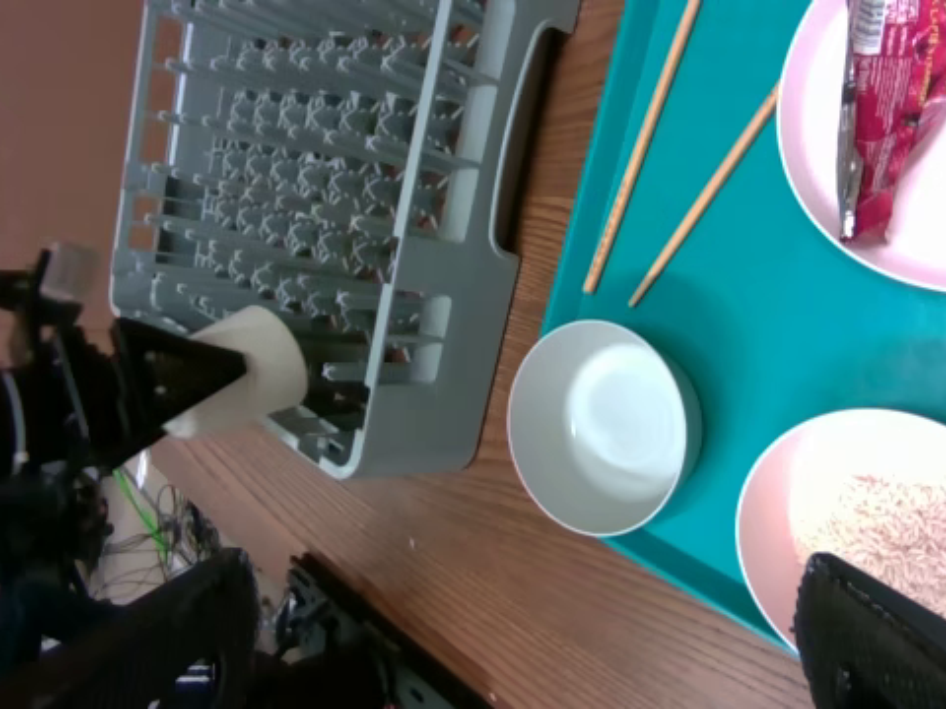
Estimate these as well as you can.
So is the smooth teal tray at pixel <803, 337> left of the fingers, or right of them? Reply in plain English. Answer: Horizontally, the smooth teal tray at pixel <803, 337> is offset from the gripper to the right.
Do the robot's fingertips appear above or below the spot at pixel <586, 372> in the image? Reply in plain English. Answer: In the image, the robot's fingertips are below the spot at pixel <586, 372>.
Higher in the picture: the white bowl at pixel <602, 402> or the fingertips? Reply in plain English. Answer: In the picture, the white bowl at pixel <602, 402> appears higher than the fingertips.
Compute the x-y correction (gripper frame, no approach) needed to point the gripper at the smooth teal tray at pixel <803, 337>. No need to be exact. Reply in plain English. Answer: The sideways and vertical offset from the gripper's axis to the smooth teal tray at pixel <803, 337> is 14 centimeters to the right and 6 centimeters down.
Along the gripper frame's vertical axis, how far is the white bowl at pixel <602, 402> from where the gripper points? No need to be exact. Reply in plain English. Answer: The TCP, moving up or down in the tool frame to center on the white bowl at pixel <602, 402>, needs to go 13 centimeters down.
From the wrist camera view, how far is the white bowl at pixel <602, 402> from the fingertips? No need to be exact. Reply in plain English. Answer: From the end effector fingertips to the white bowl at pixel <602, 402> it is 31 centimeters.
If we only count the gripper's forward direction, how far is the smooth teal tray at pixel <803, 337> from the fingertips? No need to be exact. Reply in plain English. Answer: Depth-wise, along the approach, the smooth teal tray at pixel <803, 337> lies in front of the fingers by 23 centimeters.
